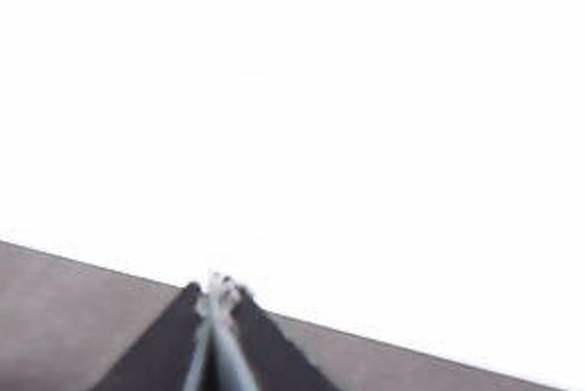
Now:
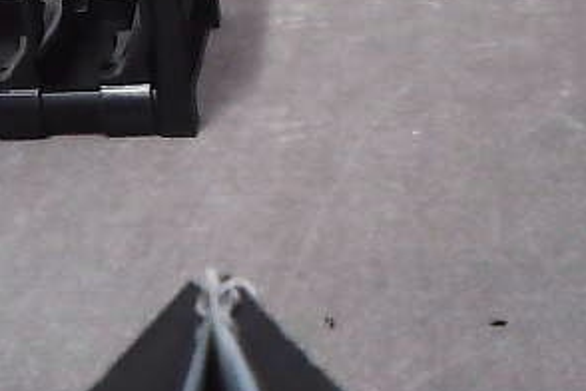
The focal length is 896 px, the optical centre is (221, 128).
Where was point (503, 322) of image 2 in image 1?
out of view
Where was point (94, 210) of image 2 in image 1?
out of view
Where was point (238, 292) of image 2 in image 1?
on the gripper
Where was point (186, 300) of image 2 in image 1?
on the gripper
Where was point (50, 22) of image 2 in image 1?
out of view
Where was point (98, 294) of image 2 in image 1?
out of view
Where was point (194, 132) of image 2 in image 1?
out of view
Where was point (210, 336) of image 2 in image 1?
on the gripper
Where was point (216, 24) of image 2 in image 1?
out of view
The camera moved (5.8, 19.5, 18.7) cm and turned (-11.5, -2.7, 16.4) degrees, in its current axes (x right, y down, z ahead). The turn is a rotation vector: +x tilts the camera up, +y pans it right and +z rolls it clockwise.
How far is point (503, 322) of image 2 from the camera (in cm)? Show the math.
Same point in image 1: out of view, so can't triangulate
Depth by eye ≈ 28.5 cm
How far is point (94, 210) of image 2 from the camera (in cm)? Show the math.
Same point in image 1: out of view, so can't triangulate
Depth by eye ≈ 35.5 cm
